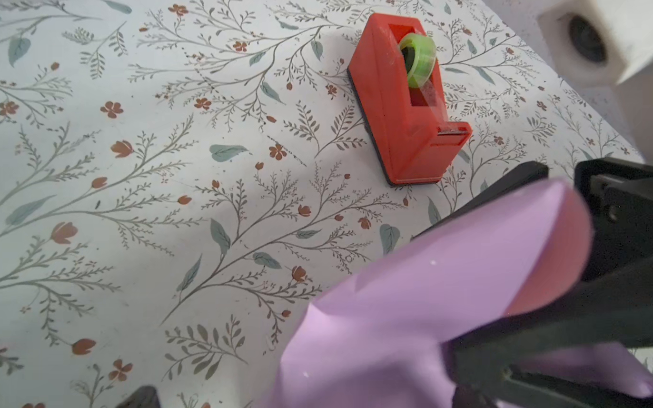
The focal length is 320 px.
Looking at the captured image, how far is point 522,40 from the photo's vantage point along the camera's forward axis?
55.2 cm

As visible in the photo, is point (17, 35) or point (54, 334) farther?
point (17, 35)

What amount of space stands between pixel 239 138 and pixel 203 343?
0.160 metres

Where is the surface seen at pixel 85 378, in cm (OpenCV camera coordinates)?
(-13.8, 9.4, 17.4)

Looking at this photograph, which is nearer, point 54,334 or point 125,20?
point 54,334

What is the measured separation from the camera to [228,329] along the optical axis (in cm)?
20.7

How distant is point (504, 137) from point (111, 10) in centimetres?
44.6

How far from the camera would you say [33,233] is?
201 millimetres

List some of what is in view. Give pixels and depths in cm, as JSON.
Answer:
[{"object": "single tape dispenser", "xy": [410, 125], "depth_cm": 27.8}]

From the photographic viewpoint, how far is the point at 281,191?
268mm

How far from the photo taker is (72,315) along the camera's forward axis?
0.611 feet

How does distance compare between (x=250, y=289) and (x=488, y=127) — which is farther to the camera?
(x=488, y=127)

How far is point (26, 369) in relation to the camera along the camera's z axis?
16.8 centimetres

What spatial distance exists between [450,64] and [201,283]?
1.374 feet

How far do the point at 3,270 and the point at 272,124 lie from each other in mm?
213

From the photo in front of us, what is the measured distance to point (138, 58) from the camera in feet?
0.959

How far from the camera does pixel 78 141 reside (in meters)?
0.240

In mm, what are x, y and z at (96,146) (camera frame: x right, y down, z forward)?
(-176, -41, 241)
